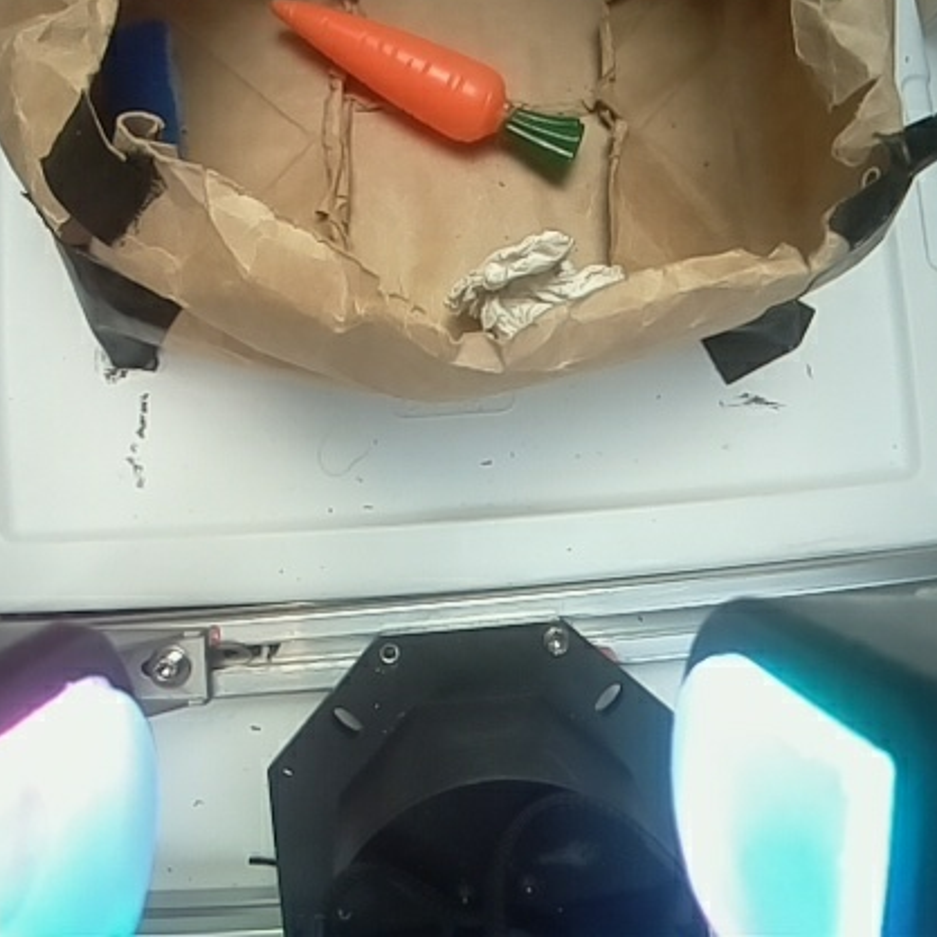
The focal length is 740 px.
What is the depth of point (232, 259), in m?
0.17
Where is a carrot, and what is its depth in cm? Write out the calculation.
Position in the image: (446, 88)
Edge pixels: (271, 3), (573, 154)
Size in the image = sqrt((573 - 271)**2 + (154 - 3)**2) = 338 px
Real size ~ 13.3 cm
Depth = focal length * real size / size in the image = 740 * 13.3 / 338 = 29.1 cm
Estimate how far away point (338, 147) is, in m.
0.29
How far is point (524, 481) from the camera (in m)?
0.28
